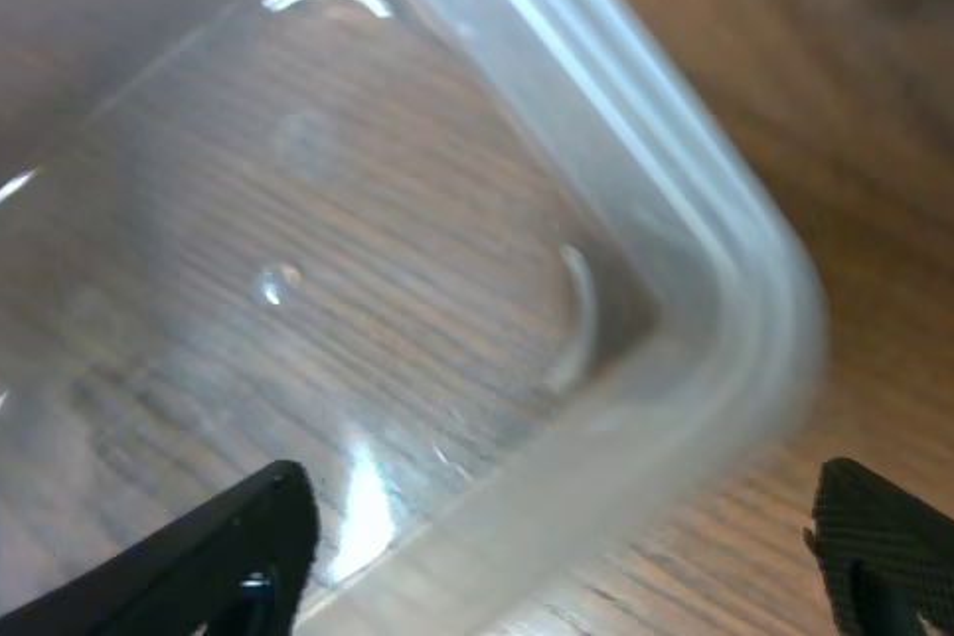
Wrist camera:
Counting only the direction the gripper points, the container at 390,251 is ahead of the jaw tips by 102 millimeters.
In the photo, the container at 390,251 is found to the left of the gripper.
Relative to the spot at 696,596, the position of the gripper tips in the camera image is higher.
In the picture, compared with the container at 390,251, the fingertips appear lower.
